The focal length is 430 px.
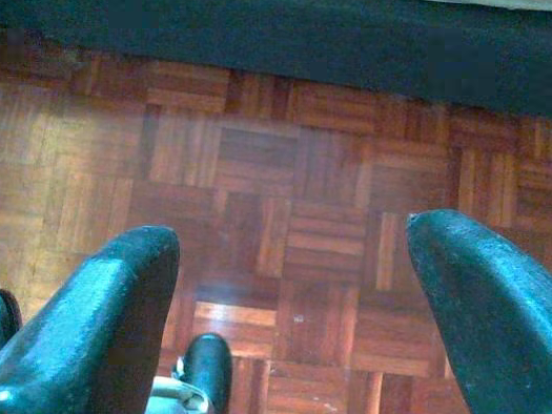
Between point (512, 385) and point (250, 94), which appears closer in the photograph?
point (512, 385)

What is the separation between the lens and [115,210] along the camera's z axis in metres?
0.687

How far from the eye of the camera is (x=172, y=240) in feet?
0.319

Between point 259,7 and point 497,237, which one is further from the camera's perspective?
point 259,7

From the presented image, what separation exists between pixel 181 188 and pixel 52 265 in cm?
23.2

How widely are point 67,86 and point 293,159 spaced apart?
0.391 meters

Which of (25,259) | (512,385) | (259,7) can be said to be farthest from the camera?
(25,259)

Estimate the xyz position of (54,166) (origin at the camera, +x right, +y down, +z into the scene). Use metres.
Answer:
(-0.356, -0.065, 0.689)

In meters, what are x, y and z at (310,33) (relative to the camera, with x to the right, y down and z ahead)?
(0.046, -0.231, 0.556)

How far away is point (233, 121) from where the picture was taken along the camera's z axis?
70.7 centimetres

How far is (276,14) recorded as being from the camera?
519mm

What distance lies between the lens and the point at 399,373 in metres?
0.670

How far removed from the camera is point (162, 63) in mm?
711

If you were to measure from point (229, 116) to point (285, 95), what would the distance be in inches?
3.96

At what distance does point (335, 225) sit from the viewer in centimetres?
69.6

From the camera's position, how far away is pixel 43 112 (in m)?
0.697

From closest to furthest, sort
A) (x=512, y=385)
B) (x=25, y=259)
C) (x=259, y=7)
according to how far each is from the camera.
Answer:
1. (x=512, y=385)
2. (x=259, y=7)
3. (x=25, y=259)

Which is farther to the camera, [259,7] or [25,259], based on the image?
[25,259]

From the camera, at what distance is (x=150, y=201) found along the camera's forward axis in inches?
27.17

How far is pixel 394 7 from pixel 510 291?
19.73 inches

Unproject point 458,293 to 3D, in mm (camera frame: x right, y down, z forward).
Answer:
(34, 16, 77)

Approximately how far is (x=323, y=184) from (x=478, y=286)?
63.7 cm

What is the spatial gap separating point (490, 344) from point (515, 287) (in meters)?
0.011
